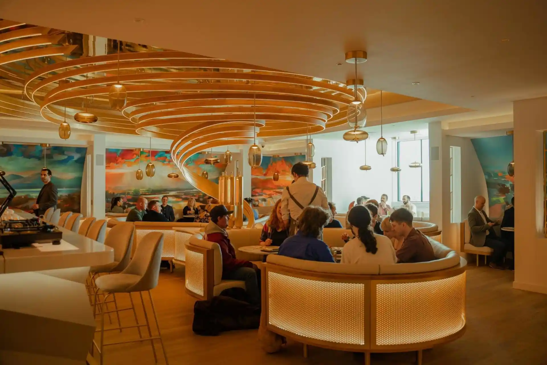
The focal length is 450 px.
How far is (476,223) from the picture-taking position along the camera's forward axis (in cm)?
969

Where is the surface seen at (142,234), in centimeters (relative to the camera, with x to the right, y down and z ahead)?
(-259, 103, 893)

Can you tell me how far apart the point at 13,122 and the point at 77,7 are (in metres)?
9.92

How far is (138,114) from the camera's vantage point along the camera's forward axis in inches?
314

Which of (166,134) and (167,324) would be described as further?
(166,134)

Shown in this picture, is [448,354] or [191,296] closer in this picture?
[448,354]

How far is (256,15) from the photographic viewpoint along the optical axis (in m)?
3.78

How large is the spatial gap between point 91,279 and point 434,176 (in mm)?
8257

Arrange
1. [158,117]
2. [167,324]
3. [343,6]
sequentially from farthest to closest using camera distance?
[158,117]
[167,324]
[343,6]

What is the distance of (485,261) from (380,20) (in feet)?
25.0

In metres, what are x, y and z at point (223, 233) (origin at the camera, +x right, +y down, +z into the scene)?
(-0.64, 0.66, 5.85)

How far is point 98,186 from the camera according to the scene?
47.2 feet

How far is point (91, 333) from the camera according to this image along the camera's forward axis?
119 inches

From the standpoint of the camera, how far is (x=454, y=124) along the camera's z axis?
429 inches

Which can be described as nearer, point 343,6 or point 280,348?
point 343,6

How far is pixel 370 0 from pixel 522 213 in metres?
5.74

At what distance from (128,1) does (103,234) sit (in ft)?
9.43

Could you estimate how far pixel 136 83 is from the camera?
937 cm

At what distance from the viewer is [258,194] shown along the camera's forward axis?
20672mm

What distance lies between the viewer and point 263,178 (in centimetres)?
2069

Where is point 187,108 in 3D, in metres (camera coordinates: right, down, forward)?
(-1.49, -1.27, 7.80)

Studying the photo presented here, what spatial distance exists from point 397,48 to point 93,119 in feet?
13.8

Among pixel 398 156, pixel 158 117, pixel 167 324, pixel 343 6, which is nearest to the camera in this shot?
pixel 343 6
